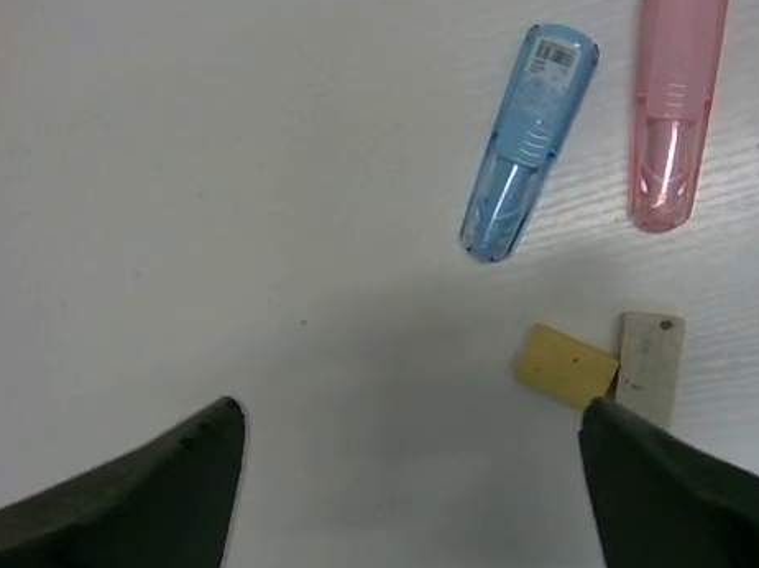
Prompt: is the yellow block at 570,371 left of the jaws
(yes/no)
Response: no

Prompt: what depth is the yellow block at 570,371 at
Response: 22.5 centimeters

